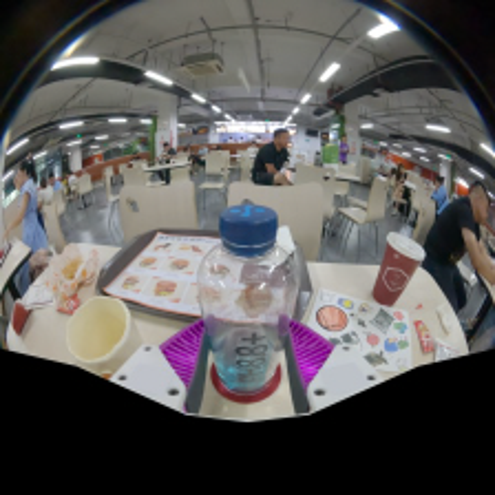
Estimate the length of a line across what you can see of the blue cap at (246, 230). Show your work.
Physical span ~ 2.5 cm
Endpoints: (219, 230), (275, 230)
Apparent span = 275 - 219 = 56 px
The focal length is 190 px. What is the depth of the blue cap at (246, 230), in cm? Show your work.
Depth = focal length * physical span / apparent span = 190 * 2.5 / 56 = 8.5 cm
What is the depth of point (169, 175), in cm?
274.2
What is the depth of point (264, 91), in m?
4.841
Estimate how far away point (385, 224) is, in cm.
279.6
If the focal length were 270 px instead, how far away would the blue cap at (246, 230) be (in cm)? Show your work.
Depth = focal length * physical span / apparent span = 270 * 2.5 / 56 = 12.1 cm
